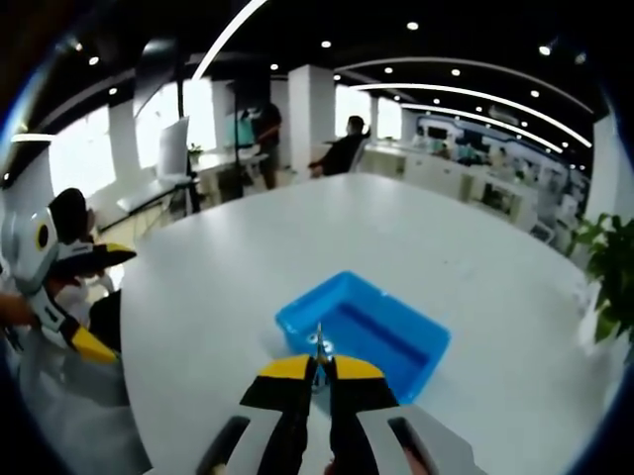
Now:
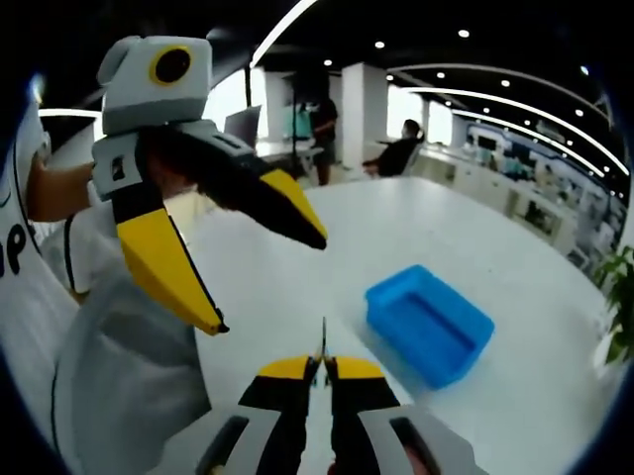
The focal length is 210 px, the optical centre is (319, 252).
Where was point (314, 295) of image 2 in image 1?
[234, 317]
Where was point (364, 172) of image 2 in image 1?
[310, 174]
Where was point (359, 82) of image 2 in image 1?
[305, 84]
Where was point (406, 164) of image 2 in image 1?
[352, 161]
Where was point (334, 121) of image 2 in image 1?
[278, 125]
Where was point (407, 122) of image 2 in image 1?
[351, 118]
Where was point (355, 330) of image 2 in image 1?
[276, 355]
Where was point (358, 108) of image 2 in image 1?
[304, 110]
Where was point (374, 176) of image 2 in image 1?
[319, 177]
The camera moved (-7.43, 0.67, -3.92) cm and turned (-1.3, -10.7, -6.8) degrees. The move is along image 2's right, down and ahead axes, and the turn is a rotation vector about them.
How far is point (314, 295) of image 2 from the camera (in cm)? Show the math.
In image 1: (234, 317)
Lens distortion: too large to triangulate
Depth ≈ 34.6 cm
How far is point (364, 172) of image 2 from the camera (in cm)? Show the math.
In image 1: (310, 174)
Lens distortion: small
With the camera's turn undone = (310, 174) rotated by (1.3, 10.7, 6.8) degrees = (359, 169)
Parallax in x = 359 - 364 = -5 px, too small to triangulate
Depth ≈ 178.9 cm
